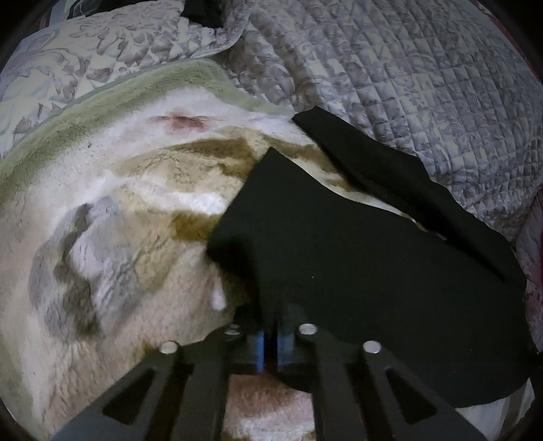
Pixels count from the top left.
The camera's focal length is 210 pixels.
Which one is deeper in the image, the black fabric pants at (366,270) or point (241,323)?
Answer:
It would be the black fabric pants at (366,270).
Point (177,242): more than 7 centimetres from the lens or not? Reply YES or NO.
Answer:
YES
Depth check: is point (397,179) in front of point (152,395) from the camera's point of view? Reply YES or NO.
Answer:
NO
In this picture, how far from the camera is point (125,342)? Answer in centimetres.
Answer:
6.6 centimetres, roughly.
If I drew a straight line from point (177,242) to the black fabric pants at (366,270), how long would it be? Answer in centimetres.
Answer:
Roughly 12.0 centimetres.
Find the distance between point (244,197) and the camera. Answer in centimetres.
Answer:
Its depth is about 13.3 centimetres.
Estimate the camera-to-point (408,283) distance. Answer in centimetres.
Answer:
Maybe 13.2 centimetres.
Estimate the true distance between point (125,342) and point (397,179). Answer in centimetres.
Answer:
Around 25.9 centimetres, point to point.
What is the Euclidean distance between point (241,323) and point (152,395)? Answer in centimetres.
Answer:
5.1 centimetres
